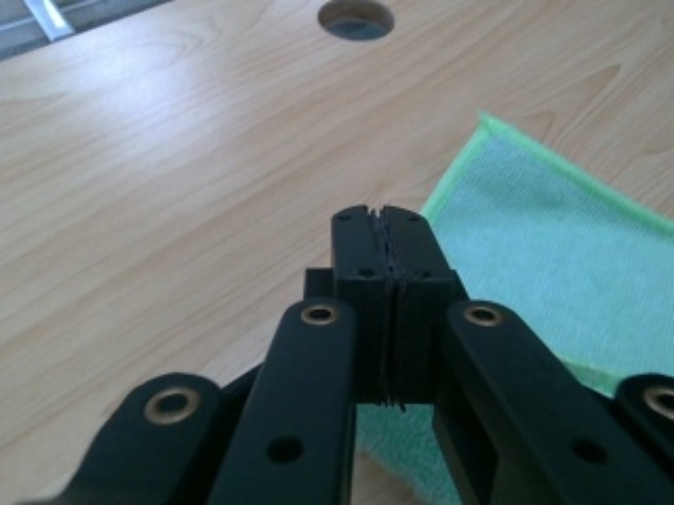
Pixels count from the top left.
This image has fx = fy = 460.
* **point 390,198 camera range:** 21.2 centimeters
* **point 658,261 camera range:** 20.0 centimeters
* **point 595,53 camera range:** 28.2 centimeters
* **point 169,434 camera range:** 5.5 centimeters
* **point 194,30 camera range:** 27.7 centimeters
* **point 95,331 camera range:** 17.3 centimeters
